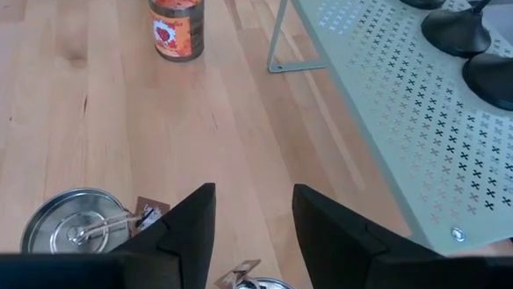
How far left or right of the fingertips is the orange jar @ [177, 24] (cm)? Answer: Left 8.1cm.
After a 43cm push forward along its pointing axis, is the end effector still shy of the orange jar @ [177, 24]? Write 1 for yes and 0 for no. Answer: 0
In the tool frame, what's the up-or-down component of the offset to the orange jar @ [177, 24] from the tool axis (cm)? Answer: Up 7.8cm.
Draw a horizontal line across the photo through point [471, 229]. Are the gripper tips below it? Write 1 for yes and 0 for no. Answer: 0.
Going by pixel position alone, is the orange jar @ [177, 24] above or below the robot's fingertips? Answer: Above.
